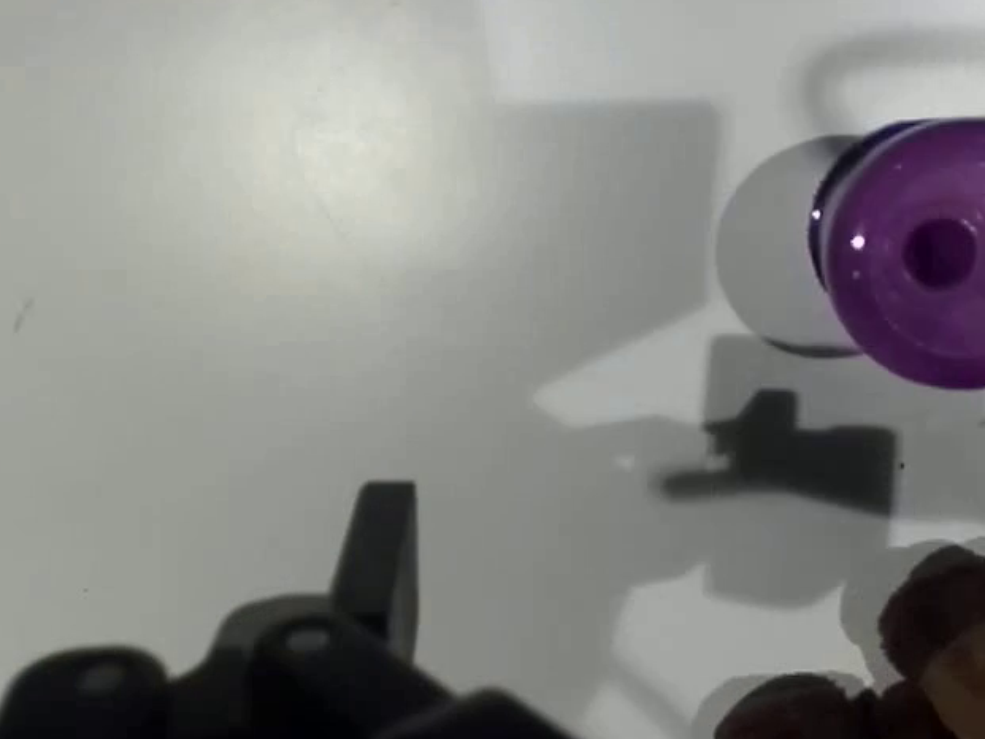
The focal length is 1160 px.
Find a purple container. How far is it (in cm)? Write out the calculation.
Pixel: (962, 229)
Edges: (962, 119), (962, 389)
Apparent size = 389 - 119 = 270 px
Actual size ~ 4.7 cm
Depth = focal length * actual size / apparent size = 1160 * 4.7 / 270 = 20.2 cm
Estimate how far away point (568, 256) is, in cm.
26.7
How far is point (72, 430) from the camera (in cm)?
30.0
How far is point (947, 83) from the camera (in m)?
0.245
